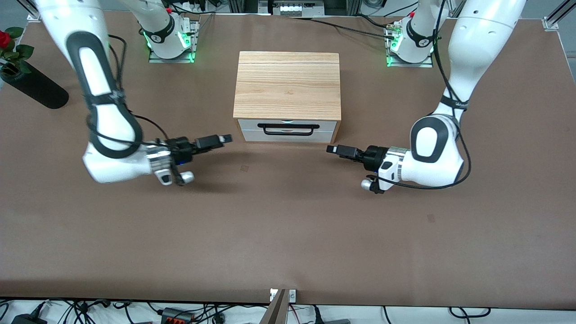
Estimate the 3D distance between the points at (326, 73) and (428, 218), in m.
0.627
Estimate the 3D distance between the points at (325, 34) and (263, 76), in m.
0.479
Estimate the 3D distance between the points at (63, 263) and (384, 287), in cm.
108.5
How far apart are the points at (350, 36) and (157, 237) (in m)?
1.140
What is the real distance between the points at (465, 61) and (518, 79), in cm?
82.7
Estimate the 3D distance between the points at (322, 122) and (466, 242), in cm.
65.6
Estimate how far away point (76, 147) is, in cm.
114.0
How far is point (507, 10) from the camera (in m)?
0.570
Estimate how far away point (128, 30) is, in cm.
132.1
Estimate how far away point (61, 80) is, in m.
1.238
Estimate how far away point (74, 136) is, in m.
1.156
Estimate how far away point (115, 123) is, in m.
0.616
